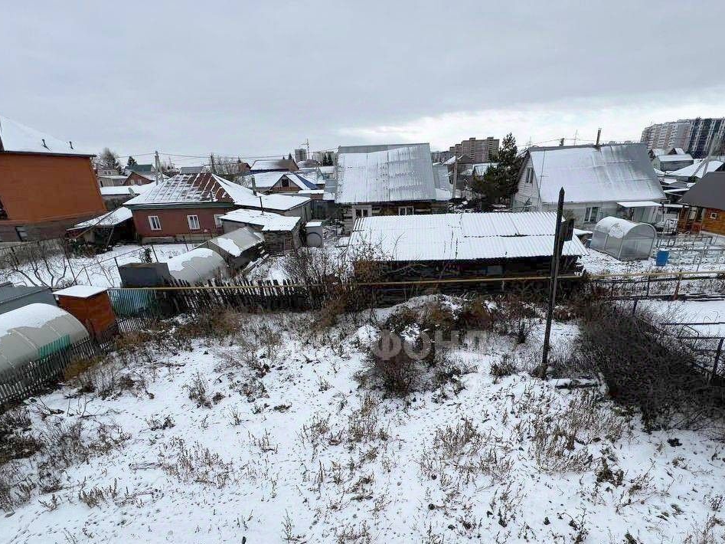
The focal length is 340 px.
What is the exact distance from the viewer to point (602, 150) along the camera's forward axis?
79.2 feet

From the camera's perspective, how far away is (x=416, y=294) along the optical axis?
478 inches

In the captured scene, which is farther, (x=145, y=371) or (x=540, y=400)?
(x=145, y=371)

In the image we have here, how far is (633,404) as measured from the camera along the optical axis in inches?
231

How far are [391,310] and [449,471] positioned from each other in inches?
249

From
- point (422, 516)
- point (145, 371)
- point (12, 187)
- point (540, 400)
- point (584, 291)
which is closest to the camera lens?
point (422, 516)

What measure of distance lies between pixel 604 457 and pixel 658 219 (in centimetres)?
2441

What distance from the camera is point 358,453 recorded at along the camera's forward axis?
5.48 m

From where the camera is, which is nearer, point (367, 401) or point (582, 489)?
point (582, 489)

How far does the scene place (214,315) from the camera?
1056 cm

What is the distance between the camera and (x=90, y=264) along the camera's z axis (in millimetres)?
19349

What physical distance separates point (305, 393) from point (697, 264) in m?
17.8

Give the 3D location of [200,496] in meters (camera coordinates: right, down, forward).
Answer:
(-2.25, 3.15, 4.92)

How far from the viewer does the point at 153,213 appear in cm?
2474

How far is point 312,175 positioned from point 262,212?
35.6 m

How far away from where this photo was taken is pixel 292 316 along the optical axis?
1090 cm

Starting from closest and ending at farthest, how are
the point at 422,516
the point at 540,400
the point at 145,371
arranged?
the point at 422,516
the point at 540,400
the point at 145,371

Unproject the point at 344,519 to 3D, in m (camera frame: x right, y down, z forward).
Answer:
(-0.21, 3.24, 4.47)

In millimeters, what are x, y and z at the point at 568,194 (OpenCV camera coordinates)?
(13783, -5177, 21761)

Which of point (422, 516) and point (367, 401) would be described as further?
point (367, 401)

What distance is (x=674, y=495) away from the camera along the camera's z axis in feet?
14.7

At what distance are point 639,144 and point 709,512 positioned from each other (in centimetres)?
2777

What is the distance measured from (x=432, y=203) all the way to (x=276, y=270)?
46.0 ft
